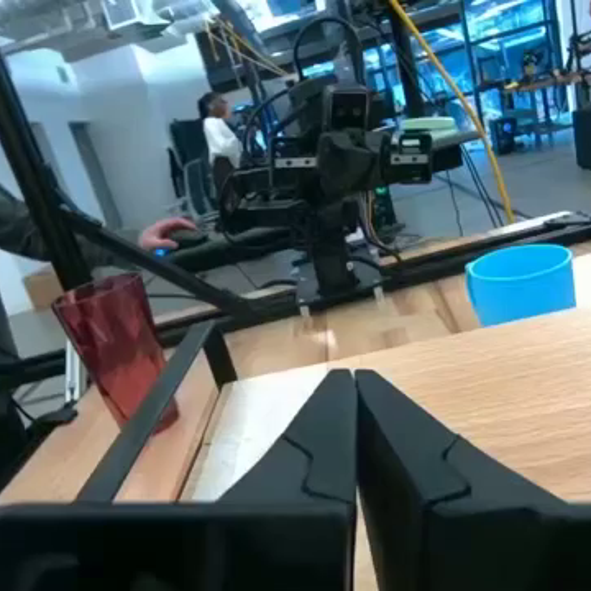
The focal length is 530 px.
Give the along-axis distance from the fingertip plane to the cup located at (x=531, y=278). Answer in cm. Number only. 32.3
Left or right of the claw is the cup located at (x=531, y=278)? right
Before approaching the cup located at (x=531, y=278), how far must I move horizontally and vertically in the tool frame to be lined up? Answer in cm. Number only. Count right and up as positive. (17.2, -8.1)
